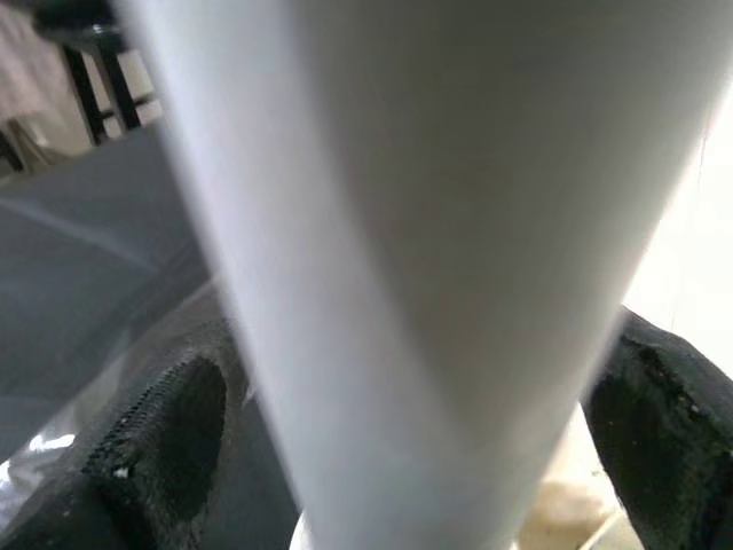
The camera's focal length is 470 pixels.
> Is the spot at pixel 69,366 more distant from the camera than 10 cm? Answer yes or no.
Yes
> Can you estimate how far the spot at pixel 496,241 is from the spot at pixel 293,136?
3 cm
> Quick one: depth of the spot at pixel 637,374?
7 cm
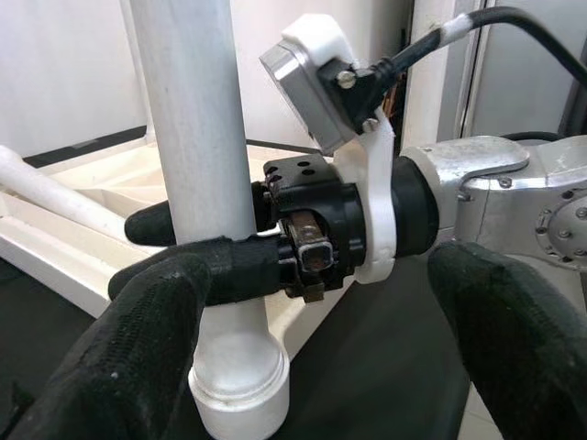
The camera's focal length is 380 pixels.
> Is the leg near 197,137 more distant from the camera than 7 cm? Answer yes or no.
Yes
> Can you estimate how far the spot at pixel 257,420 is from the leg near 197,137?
15 cm
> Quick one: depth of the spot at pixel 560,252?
17 cm
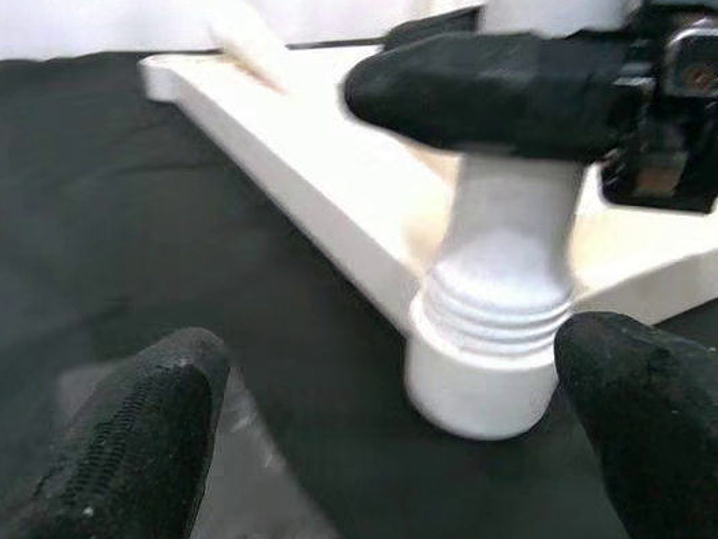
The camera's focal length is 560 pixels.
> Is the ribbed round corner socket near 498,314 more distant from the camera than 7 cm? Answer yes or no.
Yes
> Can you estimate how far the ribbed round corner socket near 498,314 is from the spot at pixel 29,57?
61 cm
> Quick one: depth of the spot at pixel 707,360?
7 cm
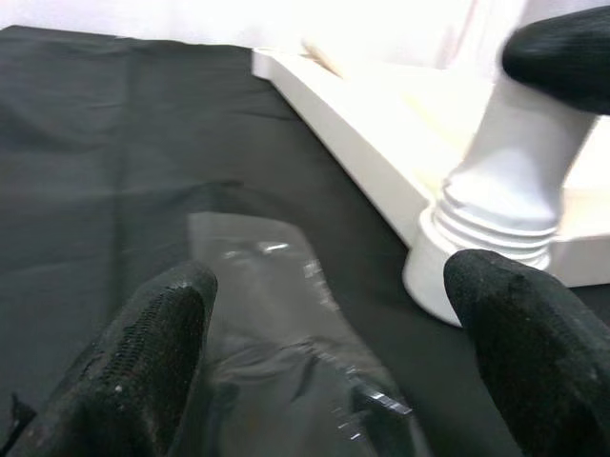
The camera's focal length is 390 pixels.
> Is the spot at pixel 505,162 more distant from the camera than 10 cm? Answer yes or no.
Yes
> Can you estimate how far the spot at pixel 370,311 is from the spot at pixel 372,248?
5 cm
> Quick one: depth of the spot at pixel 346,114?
31 cm
